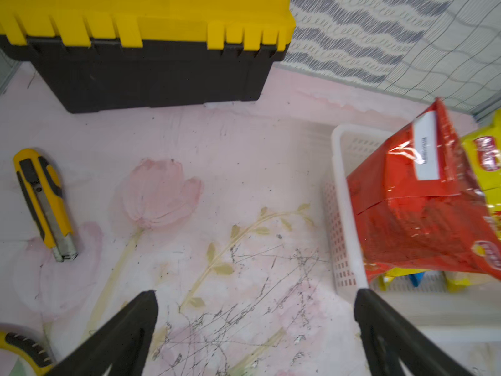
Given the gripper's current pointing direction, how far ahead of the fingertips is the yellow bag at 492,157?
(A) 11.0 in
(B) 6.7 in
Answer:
B
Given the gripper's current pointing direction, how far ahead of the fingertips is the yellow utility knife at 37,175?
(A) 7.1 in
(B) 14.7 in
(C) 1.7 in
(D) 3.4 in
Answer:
A
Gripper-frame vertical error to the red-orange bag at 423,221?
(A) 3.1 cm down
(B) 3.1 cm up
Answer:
A
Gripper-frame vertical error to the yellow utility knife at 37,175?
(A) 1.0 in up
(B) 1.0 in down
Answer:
B
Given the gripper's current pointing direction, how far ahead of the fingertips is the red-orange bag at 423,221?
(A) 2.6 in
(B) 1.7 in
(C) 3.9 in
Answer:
C
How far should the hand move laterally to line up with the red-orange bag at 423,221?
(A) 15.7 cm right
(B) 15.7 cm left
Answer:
A
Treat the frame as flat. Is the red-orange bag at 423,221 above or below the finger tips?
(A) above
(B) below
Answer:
A
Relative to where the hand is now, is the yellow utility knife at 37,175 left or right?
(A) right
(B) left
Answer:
B
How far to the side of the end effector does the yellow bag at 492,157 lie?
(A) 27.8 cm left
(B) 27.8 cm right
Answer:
B
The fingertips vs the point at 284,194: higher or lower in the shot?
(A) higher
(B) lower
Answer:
B
